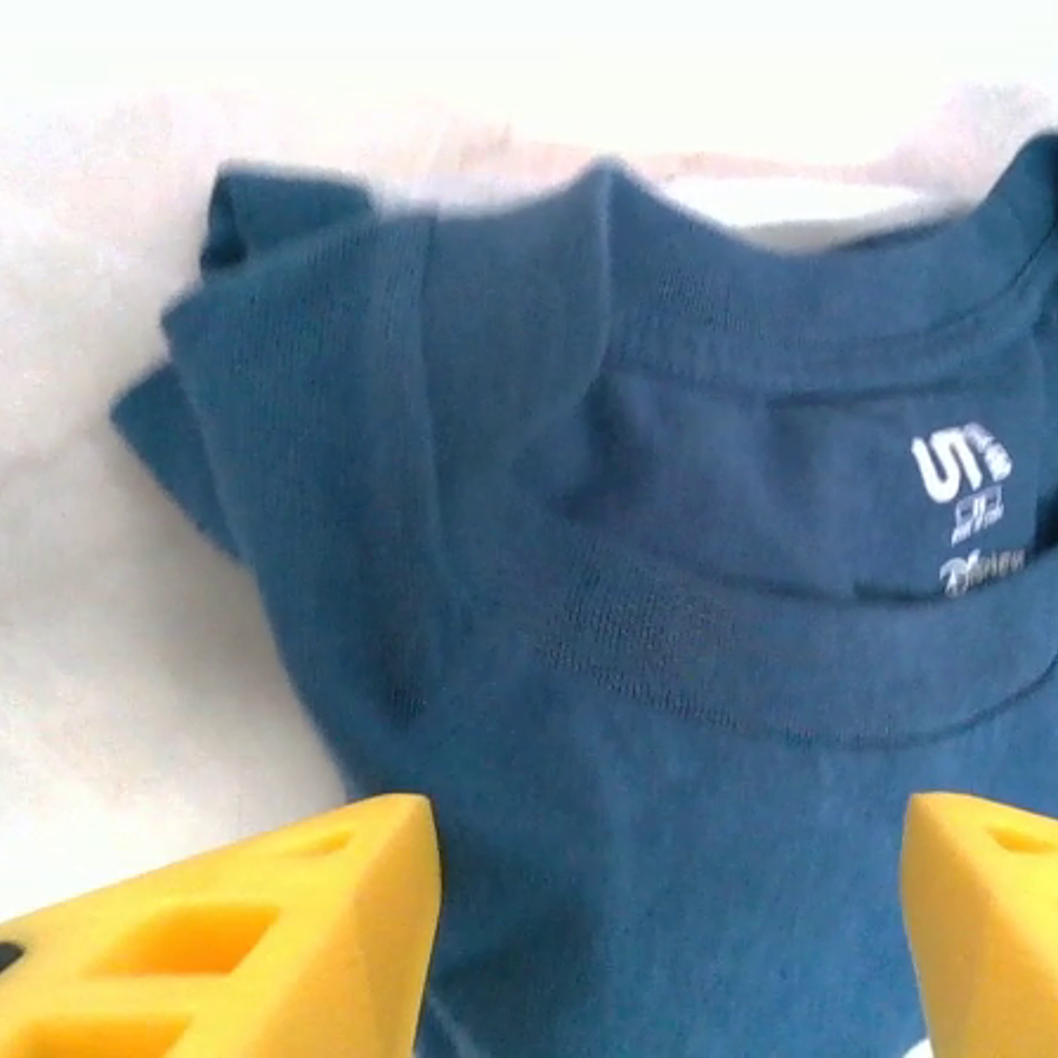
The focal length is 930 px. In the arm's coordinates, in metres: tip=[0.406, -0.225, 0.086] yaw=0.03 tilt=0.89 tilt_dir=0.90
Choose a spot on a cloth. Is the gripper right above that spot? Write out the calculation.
Cloth: pixel (671, 872)
Spot straight below the gripper: (520, 811)
Error right in the picture ≈ 0.022 m
Error up in the picture ≈ -0.010 m
Picture right, in the arm's axes = (cos(yaw), sin(yaw)) = (cos(0.03), sin(0.03)) = (1.000, 0.030)
Picture up, in the arm's axes = (-sin(yaw), cos(yaw)) = (-0.030, 1.000)
Move = error right * picture right + error up * picture up = 0.022 * (1.000, 0.030) + (-0.010) * (-0.030, 1.000) = (0.022, -0.009) m
Goal = tip + move = (0.406, -0.225) + (0.022, -0.009) = (0.428, -0.234) m
Length of the move = sqrt(0.022^2 + (-0.009)^2) = 0.024 m
Lined up (within 0.02 m)? 0.024 >= 0.02, so no
